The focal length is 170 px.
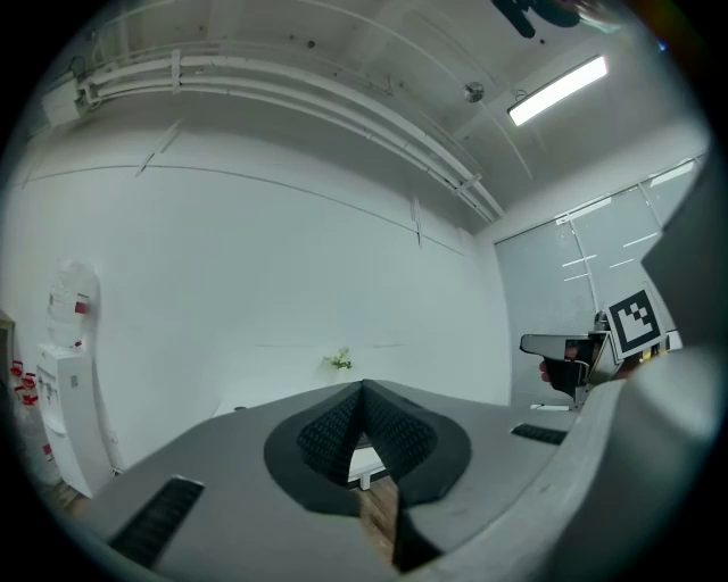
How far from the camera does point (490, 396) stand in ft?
6.075

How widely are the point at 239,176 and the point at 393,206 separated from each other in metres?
1.471

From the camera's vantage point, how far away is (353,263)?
1275 mm

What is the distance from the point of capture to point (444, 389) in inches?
56.36

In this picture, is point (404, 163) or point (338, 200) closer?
point (338, 200)

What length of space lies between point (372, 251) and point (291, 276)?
68.1cm

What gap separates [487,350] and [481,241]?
5.633 ft

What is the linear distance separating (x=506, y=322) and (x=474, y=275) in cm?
79.9

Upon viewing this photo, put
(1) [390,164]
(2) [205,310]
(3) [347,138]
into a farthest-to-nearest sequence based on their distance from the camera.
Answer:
1. (1) [390,164]
2. (3) [347,138]
3. (2) [205,310]

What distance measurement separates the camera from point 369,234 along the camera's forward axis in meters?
1.424

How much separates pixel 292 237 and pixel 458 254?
2.075 m

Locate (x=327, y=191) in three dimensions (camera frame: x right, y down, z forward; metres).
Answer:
(-0.323, -0.842, 1.312)

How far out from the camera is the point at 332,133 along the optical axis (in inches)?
62.92

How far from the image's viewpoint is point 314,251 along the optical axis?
1140 millimetres

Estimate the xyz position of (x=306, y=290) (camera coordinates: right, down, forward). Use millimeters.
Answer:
(-372, -3, 1054)

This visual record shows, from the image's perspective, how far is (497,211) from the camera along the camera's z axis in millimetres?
2090

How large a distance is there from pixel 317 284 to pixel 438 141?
8.314 feet

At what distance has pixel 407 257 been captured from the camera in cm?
159.5

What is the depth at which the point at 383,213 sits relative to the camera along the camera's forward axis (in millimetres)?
1582

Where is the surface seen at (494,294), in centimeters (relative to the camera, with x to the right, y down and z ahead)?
(187.6, 5.9, 215.8)

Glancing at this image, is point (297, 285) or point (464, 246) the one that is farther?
point (464, 246)

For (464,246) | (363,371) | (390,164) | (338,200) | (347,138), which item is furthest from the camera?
(464,246)

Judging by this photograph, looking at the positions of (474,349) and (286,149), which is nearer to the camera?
(286,149)
